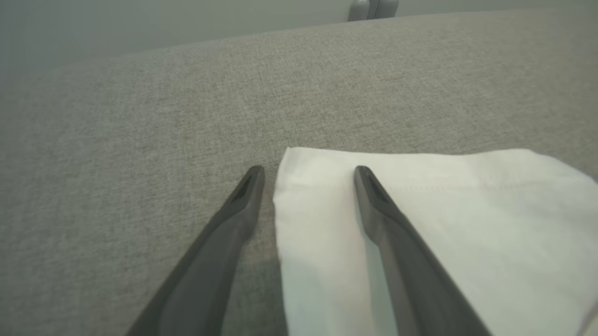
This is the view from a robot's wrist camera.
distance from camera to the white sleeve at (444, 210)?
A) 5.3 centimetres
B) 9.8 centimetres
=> B
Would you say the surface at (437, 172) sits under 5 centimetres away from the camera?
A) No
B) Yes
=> A
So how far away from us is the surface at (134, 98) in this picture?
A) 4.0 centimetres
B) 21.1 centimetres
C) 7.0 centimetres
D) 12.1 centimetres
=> D
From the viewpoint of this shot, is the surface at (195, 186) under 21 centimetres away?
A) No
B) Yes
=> B
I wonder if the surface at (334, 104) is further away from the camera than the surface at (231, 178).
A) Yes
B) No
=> A
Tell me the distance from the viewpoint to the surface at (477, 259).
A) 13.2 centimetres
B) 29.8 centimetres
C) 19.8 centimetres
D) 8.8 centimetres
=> D
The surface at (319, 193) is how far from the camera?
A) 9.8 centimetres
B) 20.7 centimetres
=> A
